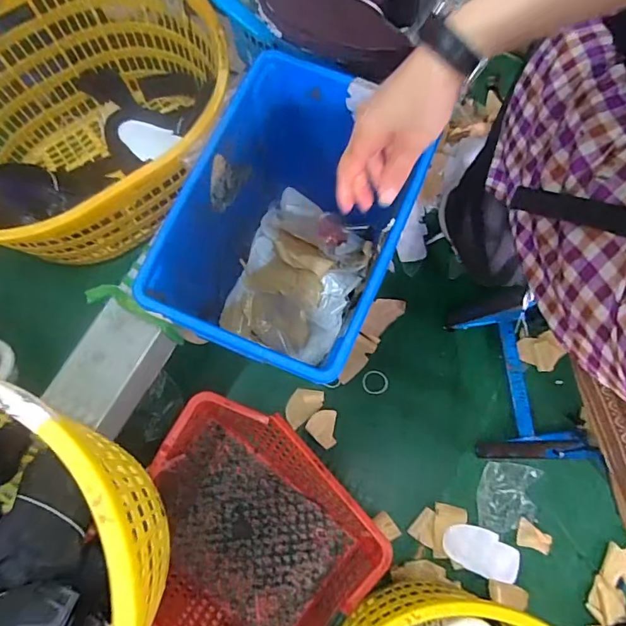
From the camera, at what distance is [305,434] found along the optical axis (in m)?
0.941

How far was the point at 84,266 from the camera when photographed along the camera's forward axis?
1.039 meters

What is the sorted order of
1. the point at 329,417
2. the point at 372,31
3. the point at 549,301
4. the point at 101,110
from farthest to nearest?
1. the point at 101,110
2. the point at 329,417
3. the point at 372,31
4. the point at 549,301

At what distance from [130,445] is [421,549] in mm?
609

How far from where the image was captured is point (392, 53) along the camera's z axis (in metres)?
0.595

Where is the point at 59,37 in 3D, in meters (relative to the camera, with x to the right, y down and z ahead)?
(-0.522, -0.566, 0.948)

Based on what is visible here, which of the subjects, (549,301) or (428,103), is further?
(549,301)

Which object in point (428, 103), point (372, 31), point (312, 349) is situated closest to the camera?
point (428, 103)

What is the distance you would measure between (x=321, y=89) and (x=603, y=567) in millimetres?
1010

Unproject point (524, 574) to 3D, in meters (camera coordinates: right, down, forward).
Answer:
(0.414, 0.511, 0.902)

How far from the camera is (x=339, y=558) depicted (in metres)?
0.886

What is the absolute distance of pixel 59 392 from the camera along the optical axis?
0.716 meters

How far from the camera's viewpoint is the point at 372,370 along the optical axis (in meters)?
0.969

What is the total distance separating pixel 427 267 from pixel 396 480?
0.460 metres

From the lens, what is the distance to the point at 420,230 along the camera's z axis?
105.4cm

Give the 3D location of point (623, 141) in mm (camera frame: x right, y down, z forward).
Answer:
(283, -157, 421)

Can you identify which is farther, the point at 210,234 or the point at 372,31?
the point at 210,234

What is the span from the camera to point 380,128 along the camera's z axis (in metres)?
0.338

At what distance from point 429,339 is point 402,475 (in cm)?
28.4

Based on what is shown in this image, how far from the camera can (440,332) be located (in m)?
0.988

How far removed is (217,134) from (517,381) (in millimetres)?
741

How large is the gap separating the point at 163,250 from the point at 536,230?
0.431 meters

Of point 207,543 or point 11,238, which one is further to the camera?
point 207,543
